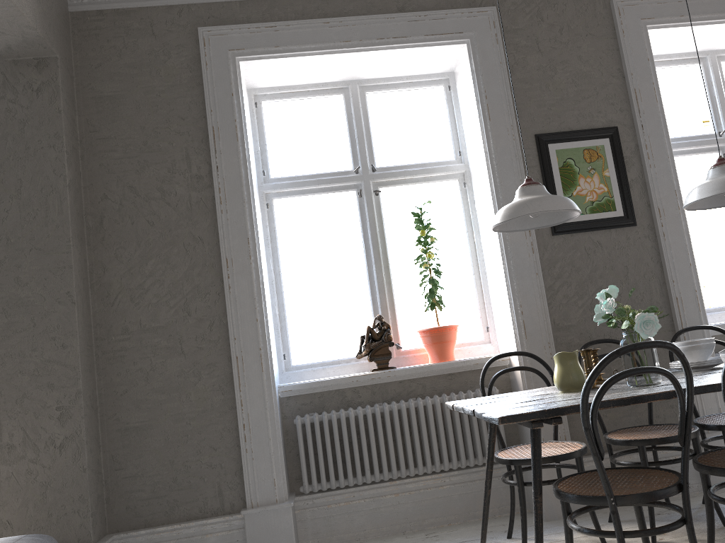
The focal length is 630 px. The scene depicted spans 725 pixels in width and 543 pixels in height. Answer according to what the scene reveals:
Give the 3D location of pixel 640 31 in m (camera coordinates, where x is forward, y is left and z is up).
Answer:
(3.88, -1.55, 1.49)

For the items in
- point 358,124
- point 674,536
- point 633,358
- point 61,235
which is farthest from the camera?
point 358,124

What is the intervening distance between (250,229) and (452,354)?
136 cm

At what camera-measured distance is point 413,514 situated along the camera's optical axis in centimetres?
352

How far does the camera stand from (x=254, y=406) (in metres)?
3.30

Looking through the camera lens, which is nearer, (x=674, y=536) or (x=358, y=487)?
(x=674, y=536)

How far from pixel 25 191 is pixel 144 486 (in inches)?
63.7

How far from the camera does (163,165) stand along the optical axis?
11.4ft

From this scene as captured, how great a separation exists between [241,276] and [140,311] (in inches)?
21.9

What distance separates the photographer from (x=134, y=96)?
351cm

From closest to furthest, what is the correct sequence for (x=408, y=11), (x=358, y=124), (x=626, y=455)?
(x=626, y=455)
(x=408, y=11)
(x=358, y=124)

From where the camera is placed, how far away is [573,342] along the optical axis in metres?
3.56

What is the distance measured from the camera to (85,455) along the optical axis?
3.02m

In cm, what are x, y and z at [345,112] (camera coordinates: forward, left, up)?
(405, 28, 103)

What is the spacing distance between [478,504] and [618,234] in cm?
176

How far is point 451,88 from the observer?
4.12m

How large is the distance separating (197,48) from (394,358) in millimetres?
2142

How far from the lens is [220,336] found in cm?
336

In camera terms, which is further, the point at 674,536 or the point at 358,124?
the point at 358,124

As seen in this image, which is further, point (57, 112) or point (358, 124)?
point (358, 124)

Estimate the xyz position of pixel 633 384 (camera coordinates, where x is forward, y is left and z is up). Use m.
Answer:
(2.43, -0.95, -0.44)

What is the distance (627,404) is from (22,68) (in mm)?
3321

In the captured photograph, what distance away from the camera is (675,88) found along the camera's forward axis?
8.31 m
